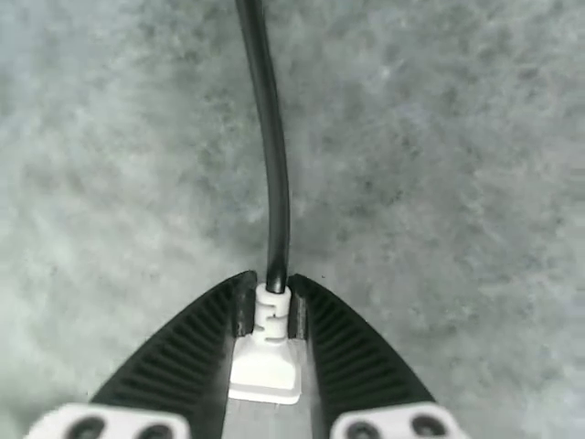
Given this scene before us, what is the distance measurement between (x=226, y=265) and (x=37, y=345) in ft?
0.26

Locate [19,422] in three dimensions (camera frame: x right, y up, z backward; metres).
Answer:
(-0.119, -0.085, -0.172)

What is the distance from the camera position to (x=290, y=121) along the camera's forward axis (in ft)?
0.35

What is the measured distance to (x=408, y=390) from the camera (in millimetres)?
85

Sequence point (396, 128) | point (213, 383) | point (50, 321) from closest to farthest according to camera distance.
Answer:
point (213, 383) < point (396, 128) < point (50, 321)

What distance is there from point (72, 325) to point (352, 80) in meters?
0.12

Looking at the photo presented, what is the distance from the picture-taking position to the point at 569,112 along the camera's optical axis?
0.10m

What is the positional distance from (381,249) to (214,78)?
68 millimetres

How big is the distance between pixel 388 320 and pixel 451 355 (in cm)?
2.8

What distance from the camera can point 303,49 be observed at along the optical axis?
0.10m

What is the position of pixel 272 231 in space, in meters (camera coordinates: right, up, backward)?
(-0.008, -0.003, -0.119)

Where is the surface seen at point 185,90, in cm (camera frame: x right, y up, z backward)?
(-2.9, 3.3, -10.4)

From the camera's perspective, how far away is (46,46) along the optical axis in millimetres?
100

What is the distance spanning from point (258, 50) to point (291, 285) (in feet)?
0.21

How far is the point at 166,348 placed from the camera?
0.09 m

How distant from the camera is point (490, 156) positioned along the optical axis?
11.0 cm

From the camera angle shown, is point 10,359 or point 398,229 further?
point 10,359

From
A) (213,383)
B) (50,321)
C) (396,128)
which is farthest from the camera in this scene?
(50,321)

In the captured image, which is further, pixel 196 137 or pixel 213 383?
pixel 196 137

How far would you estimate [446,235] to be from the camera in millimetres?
123

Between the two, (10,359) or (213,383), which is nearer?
(213,383)

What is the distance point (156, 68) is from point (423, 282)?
0.323 ft

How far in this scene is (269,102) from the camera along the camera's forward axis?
0.338 feet
